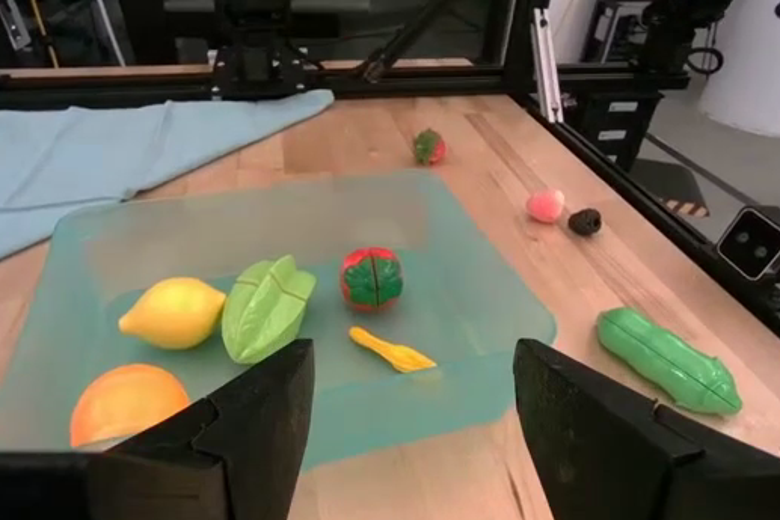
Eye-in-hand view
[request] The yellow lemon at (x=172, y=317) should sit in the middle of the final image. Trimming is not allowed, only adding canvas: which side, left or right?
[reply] left
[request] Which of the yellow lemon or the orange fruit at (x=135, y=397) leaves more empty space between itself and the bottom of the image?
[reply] the yellow lemon
